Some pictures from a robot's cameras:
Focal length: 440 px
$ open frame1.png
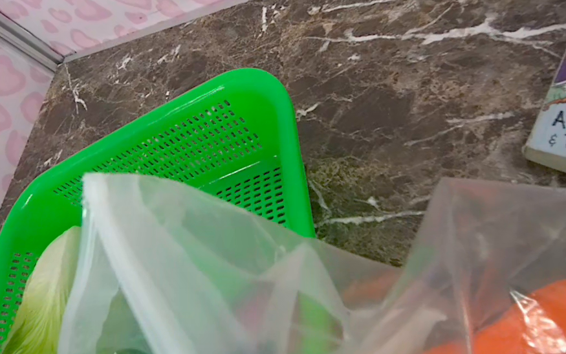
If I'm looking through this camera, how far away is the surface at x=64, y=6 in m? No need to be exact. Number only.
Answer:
0.68
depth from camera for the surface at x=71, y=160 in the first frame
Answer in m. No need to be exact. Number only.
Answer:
0.45
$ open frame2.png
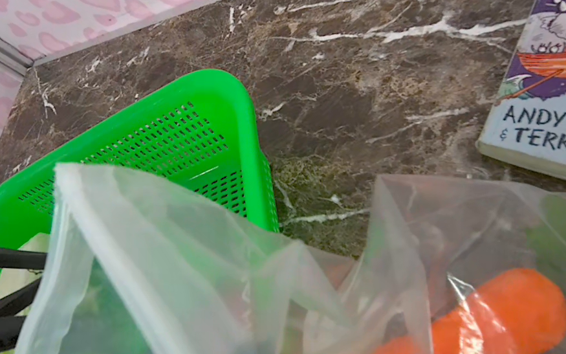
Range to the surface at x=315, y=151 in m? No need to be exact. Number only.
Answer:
0.40
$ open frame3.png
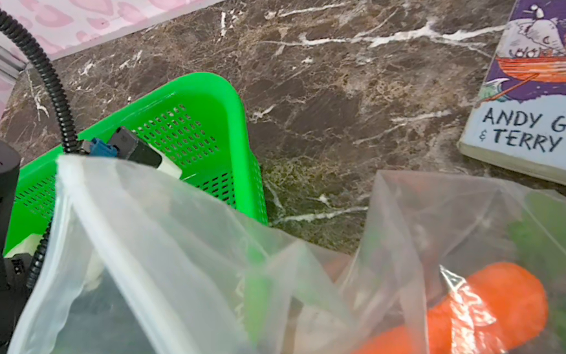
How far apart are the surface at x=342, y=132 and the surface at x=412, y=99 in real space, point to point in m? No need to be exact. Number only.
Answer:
0.07
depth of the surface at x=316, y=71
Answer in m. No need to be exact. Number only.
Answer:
0.44
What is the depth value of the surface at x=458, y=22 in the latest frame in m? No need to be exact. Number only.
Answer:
0.38
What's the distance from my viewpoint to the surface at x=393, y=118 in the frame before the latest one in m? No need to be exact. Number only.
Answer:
0.37
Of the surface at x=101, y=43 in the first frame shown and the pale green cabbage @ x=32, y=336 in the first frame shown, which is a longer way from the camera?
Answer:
surface at x=101, y=43 in the first frame shown
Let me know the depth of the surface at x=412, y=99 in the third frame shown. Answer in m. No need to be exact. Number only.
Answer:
0.38
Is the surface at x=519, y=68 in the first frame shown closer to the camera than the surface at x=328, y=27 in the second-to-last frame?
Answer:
Yes
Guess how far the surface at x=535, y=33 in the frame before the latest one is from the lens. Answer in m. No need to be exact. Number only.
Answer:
0.32
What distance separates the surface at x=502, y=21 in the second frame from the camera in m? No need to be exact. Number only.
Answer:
0.35
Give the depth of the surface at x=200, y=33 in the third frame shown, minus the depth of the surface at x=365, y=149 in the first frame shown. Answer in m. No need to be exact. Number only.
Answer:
0.16
